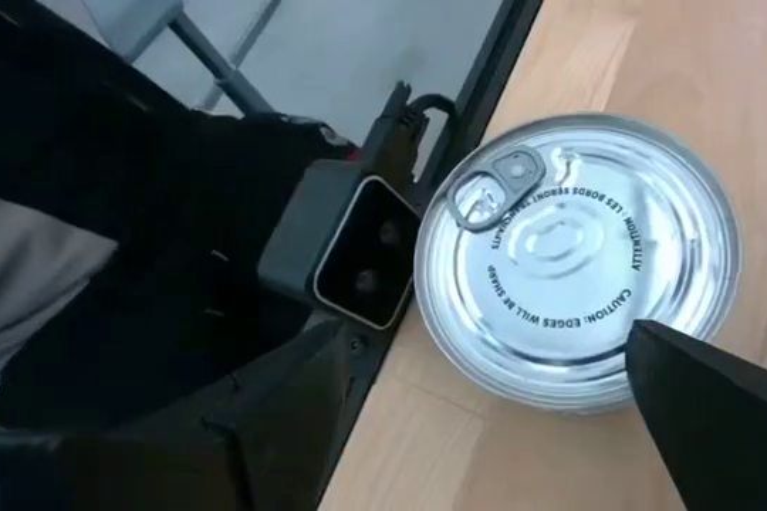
left or right of the jaws: the lid @ (583, 263)
right
Distance from the jaw tips to the lid @ (583, 263) along the approach axis?
~0.3 inches
On the wrist camera, does the arm need to shift up or down to be pointed dead at the lid @ (583, 263)?
up
